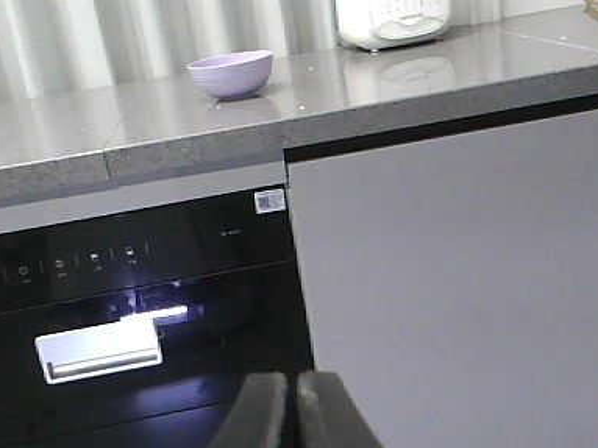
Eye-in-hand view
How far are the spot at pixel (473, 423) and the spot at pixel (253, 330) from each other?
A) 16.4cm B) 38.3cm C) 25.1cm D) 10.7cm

B

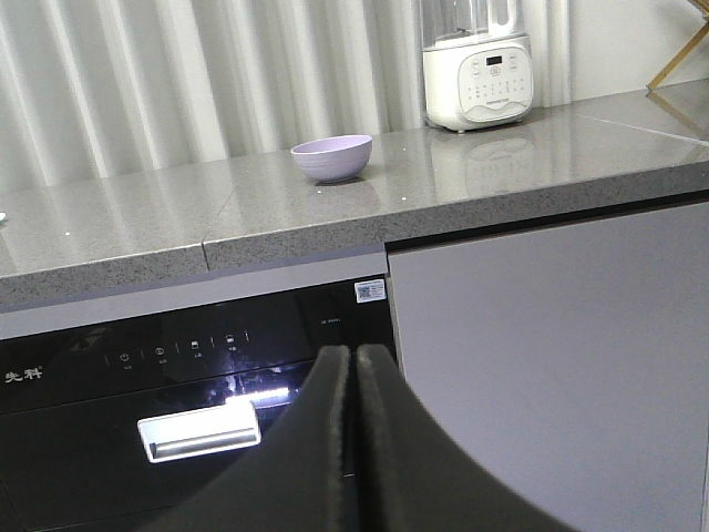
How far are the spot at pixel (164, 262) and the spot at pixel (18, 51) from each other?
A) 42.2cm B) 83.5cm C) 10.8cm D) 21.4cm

B

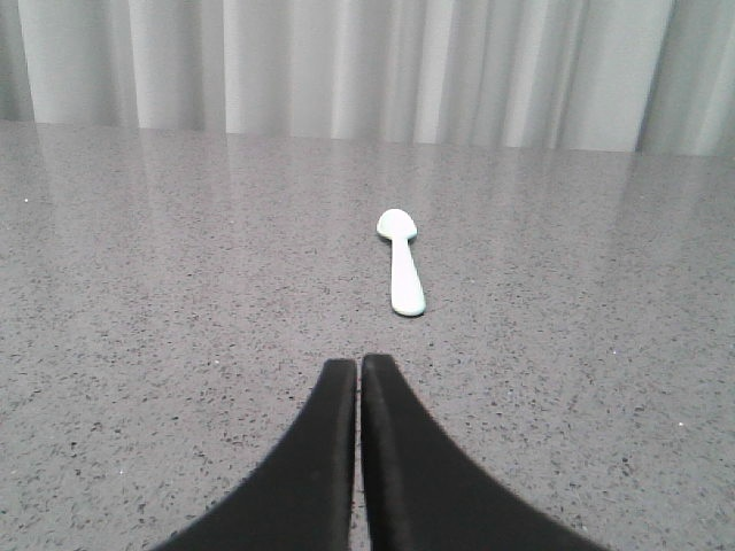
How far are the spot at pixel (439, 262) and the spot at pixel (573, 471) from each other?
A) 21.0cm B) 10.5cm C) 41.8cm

A

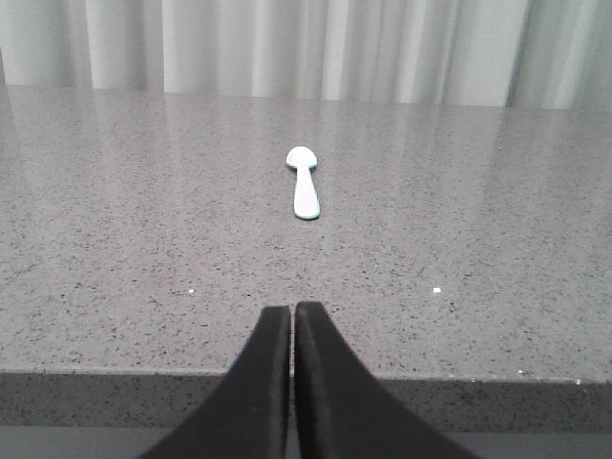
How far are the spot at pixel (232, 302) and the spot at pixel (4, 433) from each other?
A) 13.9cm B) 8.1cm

A

